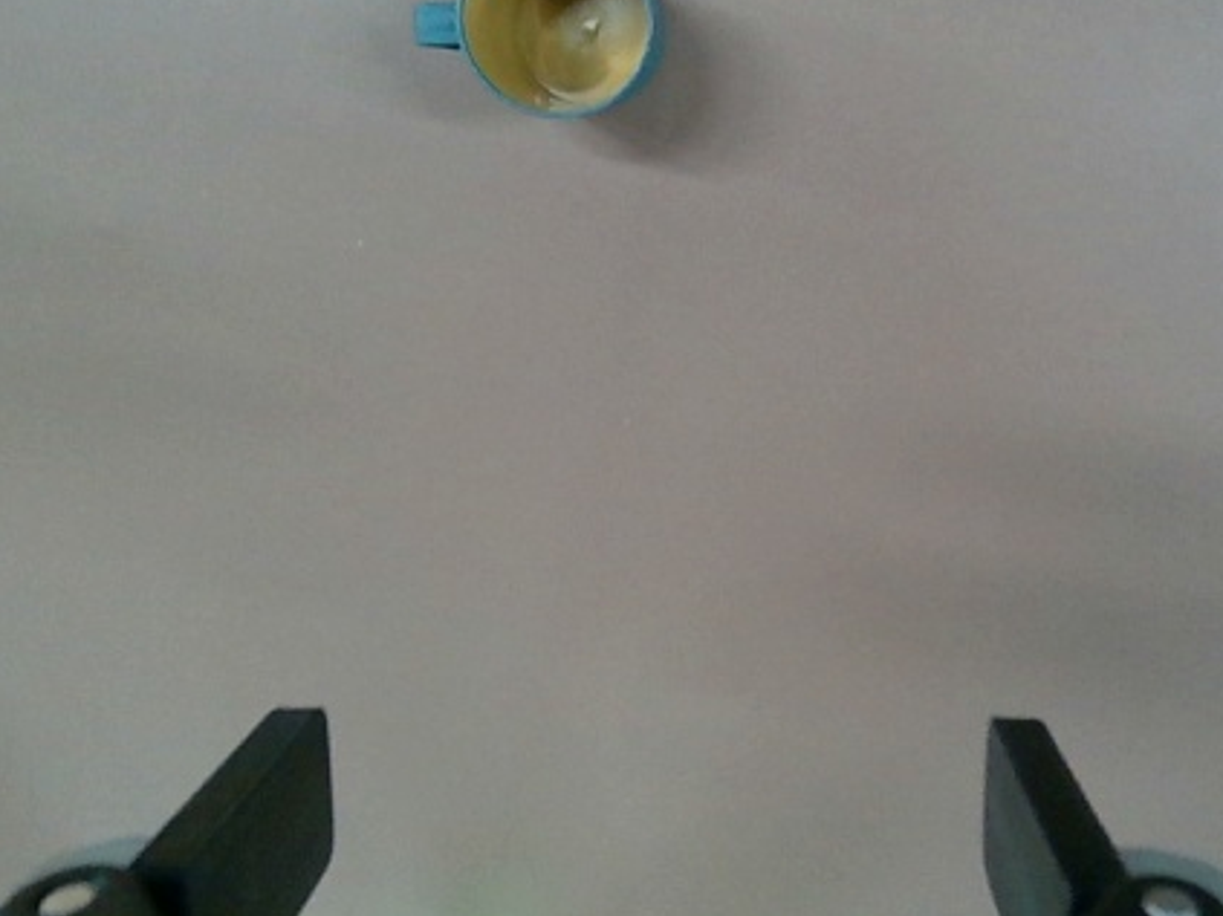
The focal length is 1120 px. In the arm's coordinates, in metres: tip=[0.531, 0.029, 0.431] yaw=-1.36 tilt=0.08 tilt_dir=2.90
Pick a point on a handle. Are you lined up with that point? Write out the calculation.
Handle: at (435, 18)
Spot straight below the gripper: (740, 296)
Offset right in the image ≈ -0.130 m
Offset up in the image ≈ 0.135 m
Image right, in the arm's axes = (cos(yaw), sin(yaw)) = (cos(-1.36), sin(-1.36)) = (0.209, -0.978)
Image up, in the arm's axes = (-sin(yaw), cos(yaw)) = (0.978, 0.209)
Move = offset right × image right + offset up × image up = -0.130 × (0.209, -0.978) + 0.135 × (0.978, 0.209) = (0.105, 0.155) m
Target = tip + move = (0.531, 0.029) + (0.105, 0.155) = (0.636, 0.184) m
Length of the move = √(0.105² + 0.155²) = 0.187 m
Lined up (within 0.02 m)? 0.187 ≥ 0.02, so no
